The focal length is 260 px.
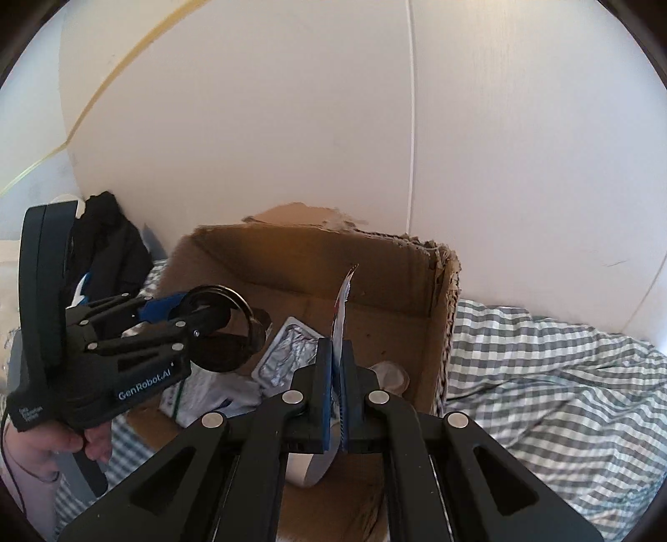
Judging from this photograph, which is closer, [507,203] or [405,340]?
[507,203]

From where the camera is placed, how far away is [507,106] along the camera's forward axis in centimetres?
14.1

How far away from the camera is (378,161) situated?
0.235 meters

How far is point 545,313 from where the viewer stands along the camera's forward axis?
246 millimetres

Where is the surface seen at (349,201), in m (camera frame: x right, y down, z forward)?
(0.021, -0.086, 0.284)

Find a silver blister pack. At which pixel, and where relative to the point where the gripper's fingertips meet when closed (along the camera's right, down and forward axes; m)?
(284,355), offset (-0.055, 0.053, 0.147)

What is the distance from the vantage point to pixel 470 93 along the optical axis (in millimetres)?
150

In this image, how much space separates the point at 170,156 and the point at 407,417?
1.583 ft

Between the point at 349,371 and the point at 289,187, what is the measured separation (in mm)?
262

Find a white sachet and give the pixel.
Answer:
(342, 304)

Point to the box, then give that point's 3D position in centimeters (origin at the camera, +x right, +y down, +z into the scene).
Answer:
(300, 259), at (-2.9, -1.7, 24.1)

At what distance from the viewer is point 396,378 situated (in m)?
0.233

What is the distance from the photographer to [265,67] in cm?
19.8

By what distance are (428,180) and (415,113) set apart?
6.9cm

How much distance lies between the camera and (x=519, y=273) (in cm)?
23.9

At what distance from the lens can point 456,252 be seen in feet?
0.868

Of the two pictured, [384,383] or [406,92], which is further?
[384,383]

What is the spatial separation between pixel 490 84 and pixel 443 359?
218mm

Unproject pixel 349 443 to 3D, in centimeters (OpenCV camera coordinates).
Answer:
(0.5, 4.9, 6.3)
